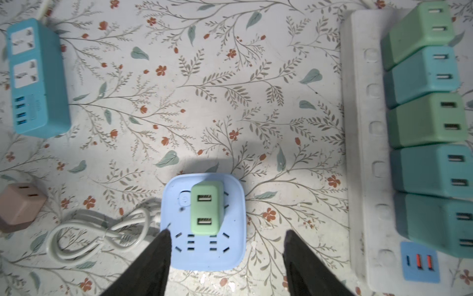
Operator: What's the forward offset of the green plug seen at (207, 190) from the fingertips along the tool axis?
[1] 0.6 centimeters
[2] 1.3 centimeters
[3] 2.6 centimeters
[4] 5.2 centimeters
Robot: [4] 5.2 centimeters
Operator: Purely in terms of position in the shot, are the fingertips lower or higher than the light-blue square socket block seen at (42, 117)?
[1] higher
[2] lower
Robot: [2] lower
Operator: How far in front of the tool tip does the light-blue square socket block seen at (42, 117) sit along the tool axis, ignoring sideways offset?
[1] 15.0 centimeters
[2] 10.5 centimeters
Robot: [1] 15.0 centimeters
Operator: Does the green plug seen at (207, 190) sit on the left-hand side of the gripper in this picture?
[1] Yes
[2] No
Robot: [1] Yes
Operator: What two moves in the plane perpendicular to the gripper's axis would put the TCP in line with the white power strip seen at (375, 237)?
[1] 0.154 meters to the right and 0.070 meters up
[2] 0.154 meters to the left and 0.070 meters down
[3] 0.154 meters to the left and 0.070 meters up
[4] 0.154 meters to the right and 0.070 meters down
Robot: [4] 0.154 meters to the right and 0.070 meters down
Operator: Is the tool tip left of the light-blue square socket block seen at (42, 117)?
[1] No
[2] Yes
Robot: [1] No
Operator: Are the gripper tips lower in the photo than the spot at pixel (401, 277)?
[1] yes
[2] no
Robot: [2] no
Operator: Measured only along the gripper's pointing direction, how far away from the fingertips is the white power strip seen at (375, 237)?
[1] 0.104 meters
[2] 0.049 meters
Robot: [2] 0.049 meters
